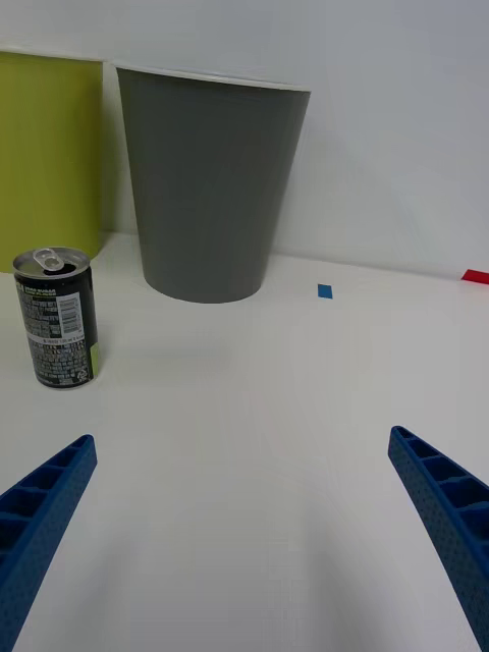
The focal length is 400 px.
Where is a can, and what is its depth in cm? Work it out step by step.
Location: (57, 318)
Endpoints: (49, 247), (66, 387)
Span in pixels = √((66 - 49)² + (387 - 247)²) = 141 px
Real span ≈ 11.0 cm
Depth = focal length · real span / span in pixels = 400 · 11.0 / 141 = 31.2 cm
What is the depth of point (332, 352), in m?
0.413
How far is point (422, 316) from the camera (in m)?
0.504
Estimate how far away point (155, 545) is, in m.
0.228
